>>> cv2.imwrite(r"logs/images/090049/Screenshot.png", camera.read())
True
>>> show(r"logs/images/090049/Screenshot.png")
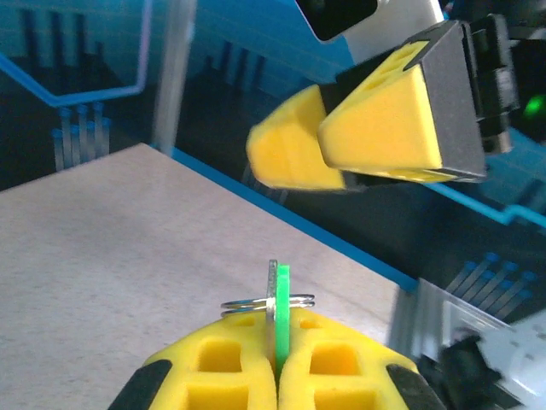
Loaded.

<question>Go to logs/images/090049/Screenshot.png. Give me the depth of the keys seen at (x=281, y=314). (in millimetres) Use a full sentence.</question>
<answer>The distance between the lens and the keys seen at (x=281, y=314) is 67mm.</answer>
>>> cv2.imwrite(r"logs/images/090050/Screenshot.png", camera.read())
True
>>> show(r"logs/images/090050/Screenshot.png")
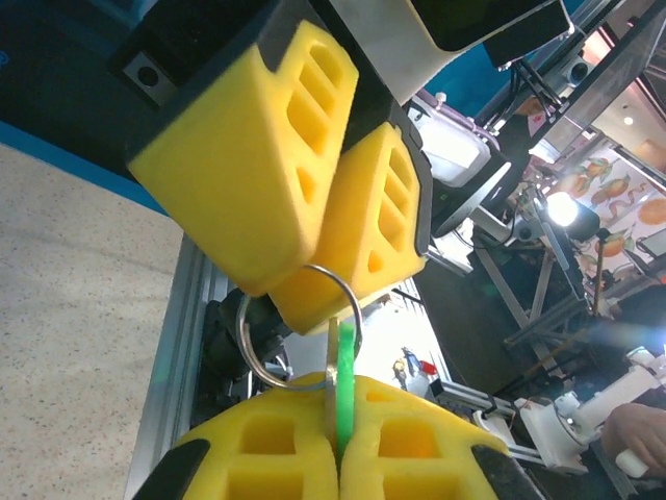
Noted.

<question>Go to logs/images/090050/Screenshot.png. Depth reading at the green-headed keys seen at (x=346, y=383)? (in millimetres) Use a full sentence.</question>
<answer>The estimated depth of the green-headed keys seen at (x=346, y=383) from the camera is 66mm.</answer>
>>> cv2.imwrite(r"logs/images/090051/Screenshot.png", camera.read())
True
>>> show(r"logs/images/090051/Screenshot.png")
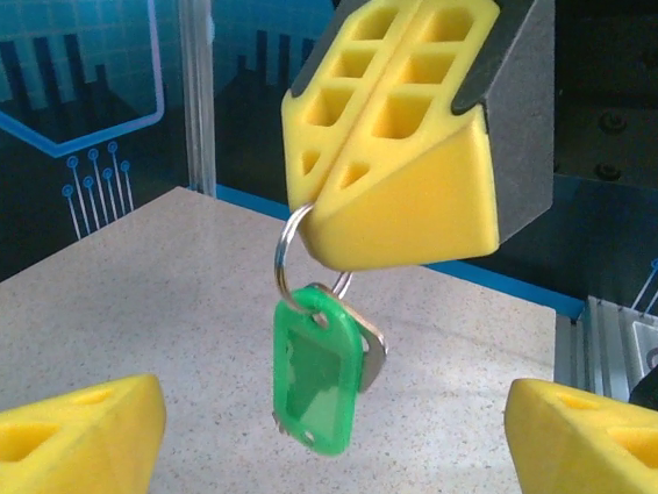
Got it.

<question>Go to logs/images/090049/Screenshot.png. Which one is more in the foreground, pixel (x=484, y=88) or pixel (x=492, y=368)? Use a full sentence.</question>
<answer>Between pixel (x=484, y=88) and pixel (x=492, y=368), the one more in the foreground is pixel (x=484, y=88).</answer>
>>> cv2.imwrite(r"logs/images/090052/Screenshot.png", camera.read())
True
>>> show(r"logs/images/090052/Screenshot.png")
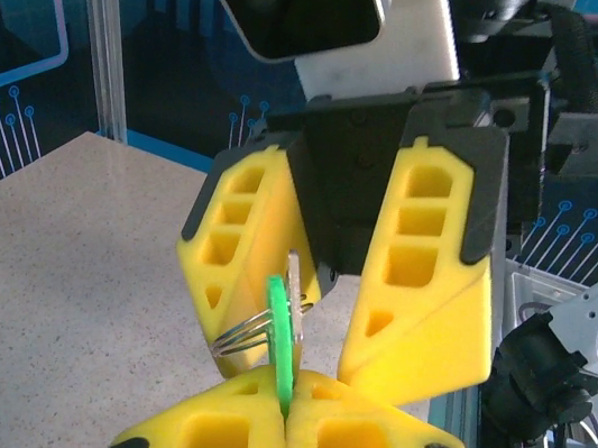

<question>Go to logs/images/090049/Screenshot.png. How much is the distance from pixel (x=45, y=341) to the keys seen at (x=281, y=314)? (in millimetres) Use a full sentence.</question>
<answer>The keys seen at (x=281, y=314) lies at a distance from pixel (x=45, y=341) of about 466mm.</answer>
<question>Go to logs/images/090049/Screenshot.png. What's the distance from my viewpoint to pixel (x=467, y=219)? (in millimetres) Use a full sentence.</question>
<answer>In camera coordinates, pixel (x=467, y=219) has a depth of 645mm.</answer>
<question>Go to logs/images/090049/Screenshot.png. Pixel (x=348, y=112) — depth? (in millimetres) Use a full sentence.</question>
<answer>Pixel (x=348, y=112) lies at roughly 108mm from the camera.</answer>
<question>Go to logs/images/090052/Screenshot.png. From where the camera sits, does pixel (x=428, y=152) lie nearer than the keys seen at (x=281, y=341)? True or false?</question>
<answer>false</answer>
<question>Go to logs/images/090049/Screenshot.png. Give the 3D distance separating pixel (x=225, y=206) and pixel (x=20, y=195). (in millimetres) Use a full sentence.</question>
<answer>The Euclidean distance from pixel (x=225, y=206) to pixel (x=20, y=195) measures 380mm.</answer>
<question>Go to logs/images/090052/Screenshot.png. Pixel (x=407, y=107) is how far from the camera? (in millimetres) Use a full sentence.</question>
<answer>Measured from the camera, pixel (x=407, y=107) is 128mm away.</answer>
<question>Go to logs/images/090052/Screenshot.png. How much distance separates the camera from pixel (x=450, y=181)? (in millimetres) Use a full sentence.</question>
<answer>The range from the camera to pixel (x=450, y=181) is 104mm.</answer>
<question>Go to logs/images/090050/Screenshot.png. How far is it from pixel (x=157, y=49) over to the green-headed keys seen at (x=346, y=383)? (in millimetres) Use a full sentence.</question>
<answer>The Euclidean distance from pixel (x=157, y=49) to the green-headed keys seen at (x=346, y=383) measures 112mm.</answer>
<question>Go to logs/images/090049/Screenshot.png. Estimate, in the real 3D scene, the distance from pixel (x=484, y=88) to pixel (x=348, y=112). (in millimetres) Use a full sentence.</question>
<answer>The actual distance between pixel (x=484, y=88) and pixel (x=348, y=112) is close to 72mm.</answer>
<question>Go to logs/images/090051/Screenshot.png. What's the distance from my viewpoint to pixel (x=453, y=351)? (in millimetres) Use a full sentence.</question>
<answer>Along the camera's viewing axis, pixel (x=453, y=351) is 581mm out.</answer>
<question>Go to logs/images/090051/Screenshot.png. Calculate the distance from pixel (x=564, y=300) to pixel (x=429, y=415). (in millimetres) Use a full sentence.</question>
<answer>Measured point to point, pixel (x=564, y=300) and pixel (x=429, y=415) are 352mm apart.</answer>
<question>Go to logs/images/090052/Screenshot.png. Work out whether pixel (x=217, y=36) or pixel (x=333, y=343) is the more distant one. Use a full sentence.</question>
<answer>In terms of distance to the camera, between pixel (x=217, y=36) and pixel (x=333, y=343) the larger belongs to pixel (x=217, y=36).</answer>
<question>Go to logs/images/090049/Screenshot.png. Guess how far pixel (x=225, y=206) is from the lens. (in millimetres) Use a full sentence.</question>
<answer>The estimated depth of pixel (x=225, y=206) from the camera is 744mm.</answer>
